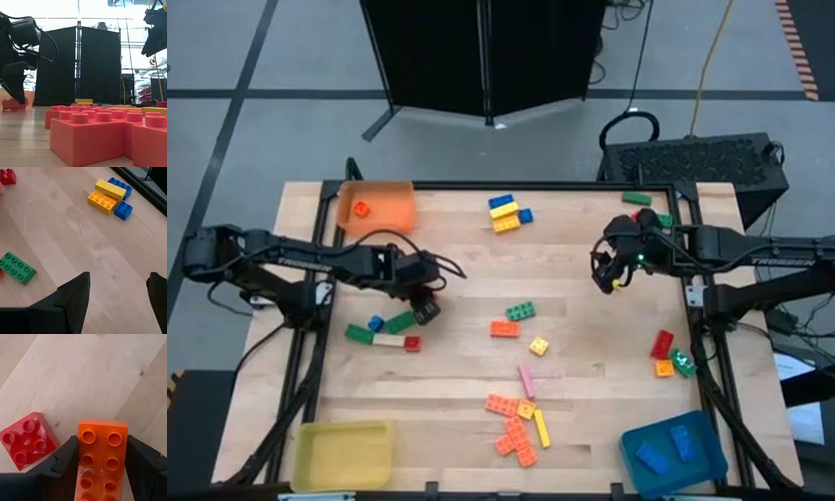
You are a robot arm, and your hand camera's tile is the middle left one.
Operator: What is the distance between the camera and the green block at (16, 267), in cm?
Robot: It's about 27.3 cm away.
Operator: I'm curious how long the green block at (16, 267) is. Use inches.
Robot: I'd say 2.6 in.
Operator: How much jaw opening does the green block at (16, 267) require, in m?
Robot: I'd say 0.031 m.
